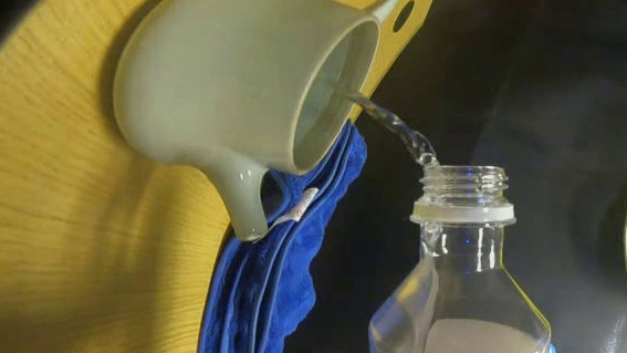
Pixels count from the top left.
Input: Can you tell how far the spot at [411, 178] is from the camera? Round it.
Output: About 19 in.
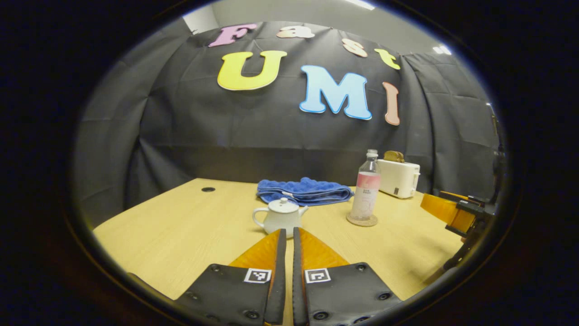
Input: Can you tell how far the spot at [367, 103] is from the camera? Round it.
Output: About 24 in.
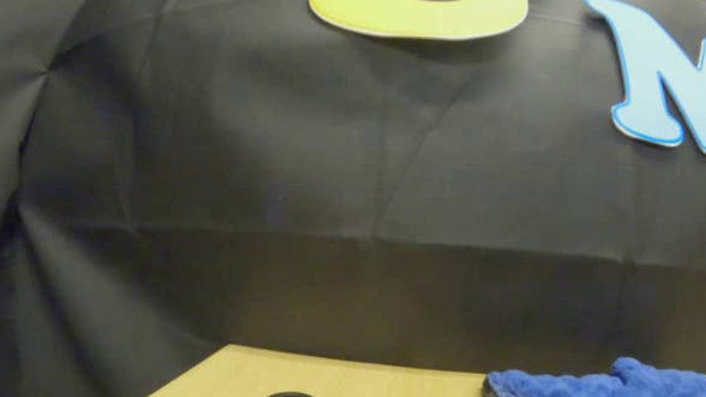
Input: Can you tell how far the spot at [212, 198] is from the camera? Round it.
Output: About 19 in.
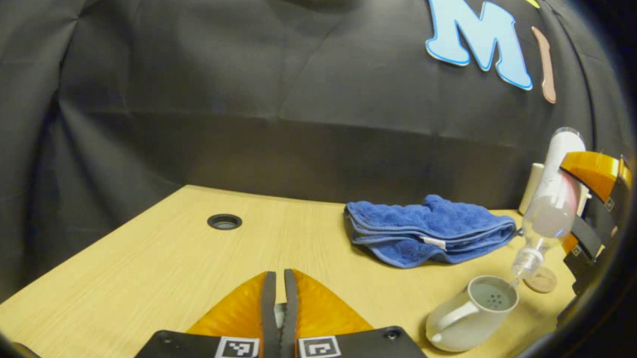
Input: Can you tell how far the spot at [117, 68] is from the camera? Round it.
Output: About 13 in.
